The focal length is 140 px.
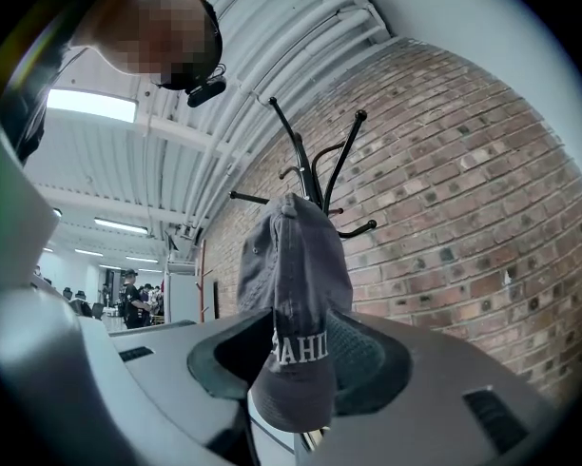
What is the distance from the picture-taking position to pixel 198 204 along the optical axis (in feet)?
7.017

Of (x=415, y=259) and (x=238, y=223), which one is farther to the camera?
(x=238, y=223)

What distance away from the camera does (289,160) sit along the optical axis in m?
0.912

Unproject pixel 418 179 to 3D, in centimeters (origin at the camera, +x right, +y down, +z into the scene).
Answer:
(42.0, -18.1, 36.1)

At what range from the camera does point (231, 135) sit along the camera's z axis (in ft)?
4.425

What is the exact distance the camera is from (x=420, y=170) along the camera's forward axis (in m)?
0.357

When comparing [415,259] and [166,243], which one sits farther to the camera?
[166,243]

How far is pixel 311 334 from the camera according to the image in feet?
0.341

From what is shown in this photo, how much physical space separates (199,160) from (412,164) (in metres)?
2.178

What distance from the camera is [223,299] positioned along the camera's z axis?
4.448 feet

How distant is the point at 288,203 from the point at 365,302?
47.1 cm

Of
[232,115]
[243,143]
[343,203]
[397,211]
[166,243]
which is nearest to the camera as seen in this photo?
[397,211]

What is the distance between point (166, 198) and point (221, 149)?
1672 millimetres

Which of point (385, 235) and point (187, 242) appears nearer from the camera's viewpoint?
point (385, 235)

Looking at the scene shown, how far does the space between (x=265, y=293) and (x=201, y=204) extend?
7.274ft

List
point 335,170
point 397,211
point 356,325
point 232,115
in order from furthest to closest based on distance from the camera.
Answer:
1. point 232,115
2. point 397,211
3. point 335,170
4. point 356,325

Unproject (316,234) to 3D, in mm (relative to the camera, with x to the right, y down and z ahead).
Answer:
(24, 1, 137)

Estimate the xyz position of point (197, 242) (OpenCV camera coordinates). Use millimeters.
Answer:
(-2294, 211, 3163)

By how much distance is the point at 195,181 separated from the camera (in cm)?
147.6

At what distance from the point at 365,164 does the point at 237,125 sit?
1.400 m

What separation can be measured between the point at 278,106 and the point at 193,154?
72.50 inches

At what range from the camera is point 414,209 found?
367 millimetres

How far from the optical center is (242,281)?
149 mm
